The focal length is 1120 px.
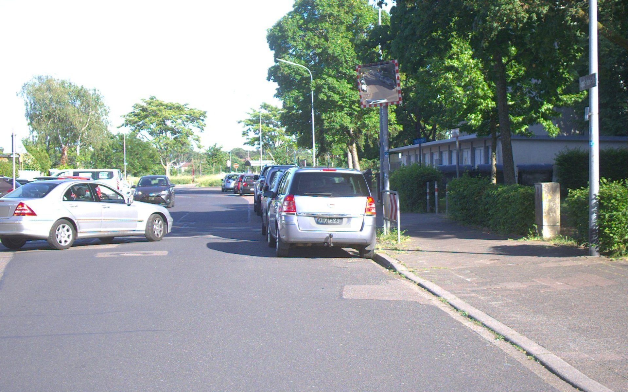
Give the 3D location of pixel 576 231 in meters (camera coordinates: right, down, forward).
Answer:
(4.63, 0.69, 19.65)

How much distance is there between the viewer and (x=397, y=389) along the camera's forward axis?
722 centimetres

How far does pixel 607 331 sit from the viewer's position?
32.3ft

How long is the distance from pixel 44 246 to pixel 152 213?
4352mm

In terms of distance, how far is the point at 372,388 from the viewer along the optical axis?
7.26 meters

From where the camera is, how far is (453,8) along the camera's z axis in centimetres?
2565

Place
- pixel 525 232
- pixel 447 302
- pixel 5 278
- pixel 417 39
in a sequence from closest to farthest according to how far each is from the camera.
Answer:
pixel 447 302
pixel 5 278
pixel 525 232
pixel 417 39

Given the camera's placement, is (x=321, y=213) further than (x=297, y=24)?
No

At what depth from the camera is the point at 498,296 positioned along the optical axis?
489 inches

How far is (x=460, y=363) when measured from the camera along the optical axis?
8165 mm

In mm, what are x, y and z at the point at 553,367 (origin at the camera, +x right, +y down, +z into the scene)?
(1777, 1282, 8248)

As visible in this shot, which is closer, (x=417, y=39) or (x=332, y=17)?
(x=417, y=39)

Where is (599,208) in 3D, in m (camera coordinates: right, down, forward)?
(4.44, 0.26, 17.31)

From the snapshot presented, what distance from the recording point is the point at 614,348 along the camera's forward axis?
893cm

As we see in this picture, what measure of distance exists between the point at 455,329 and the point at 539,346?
3.08ft

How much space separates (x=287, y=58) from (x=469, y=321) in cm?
6795

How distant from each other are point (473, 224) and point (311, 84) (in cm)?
5346

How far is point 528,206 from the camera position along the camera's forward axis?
21.9m

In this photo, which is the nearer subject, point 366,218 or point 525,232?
point 366,218

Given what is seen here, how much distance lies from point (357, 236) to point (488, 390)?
12.3 meters

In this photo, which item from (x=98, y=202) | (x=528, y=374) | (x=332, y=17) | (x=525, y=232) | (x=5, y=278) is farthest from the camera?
(x=332, y=17)

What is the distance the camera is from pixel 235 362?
328 inches

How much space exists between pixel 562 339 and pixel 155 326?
11.7ft
